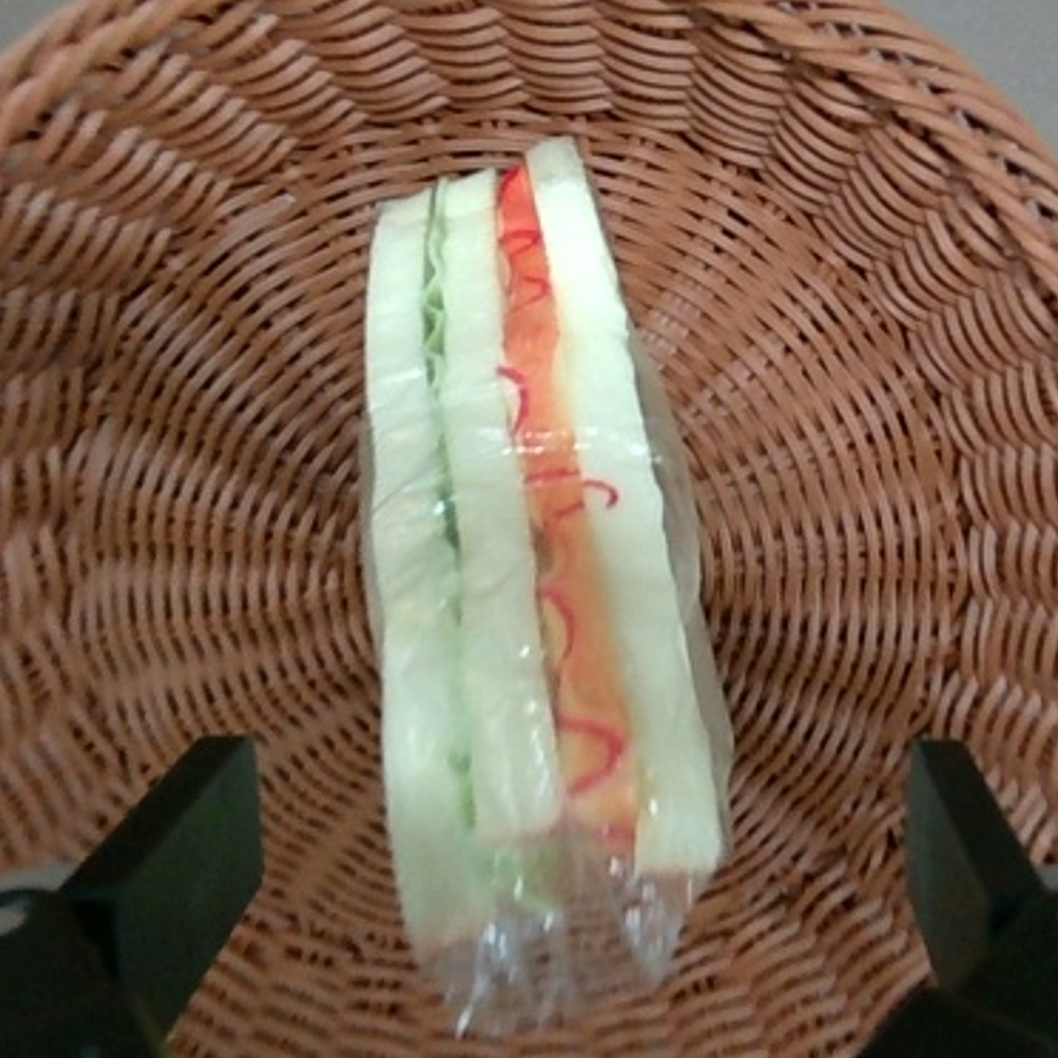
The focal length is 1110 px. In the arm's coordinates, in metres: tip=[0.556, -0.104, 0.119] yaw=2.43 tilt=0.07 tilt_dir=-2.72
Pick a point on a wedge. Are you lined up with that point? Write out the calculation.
Wedge: at (527, 590)
Where the gripper would land: (591, 757)
Gap right in the image ~ -0.010 m
Gap up in the image ~ 0.023 m
Image right, in the arm's axes = (cos(yaw), sin(yaw)) = (cos(2.43), sin(2.43)) = (-0.757, 0.653)
Image up, in the arm's axes = (-sin(yaw), cos(yaw)) = (-0.653, -0.757)
Move = gap right * image right + gap up * image up = -0.010 * (-0.757, 0.653) + 0.023 * (-0.653, -0.757) = (-0.007, -0.024) m
Target = tip + move = (0.556, -0.104) + (-0.007, -0.024) = (0.549, -0.128) m
Distance to move = sqrt((-0.007)**2 + (-0.024)**2) = 0.025 m
Lined up (within 0.02 m)? 0.025 >= 0.02, so no
